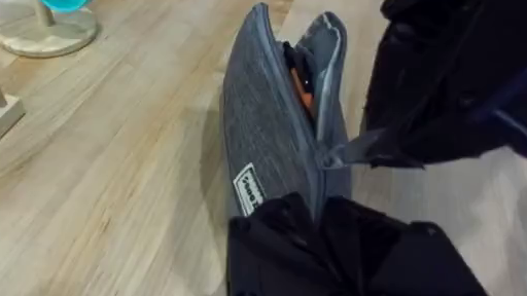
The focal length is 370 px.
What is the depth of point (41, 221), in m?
0.258
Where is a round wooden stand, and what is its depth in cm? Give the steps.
Pixel: (43, 35)
Edges: (3, 20), (90, 41)
Size in pixels = √((90 − 3)² + (41 − 20)²) = 89 px
True size ≈ 9.4 cm
Depth = focal length × true size ÷ size in pixels = 370 × 9.4 ÷ 89 = 39.1 cm
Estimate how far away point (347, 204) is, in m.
0.182
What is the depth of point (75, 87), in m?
0.347
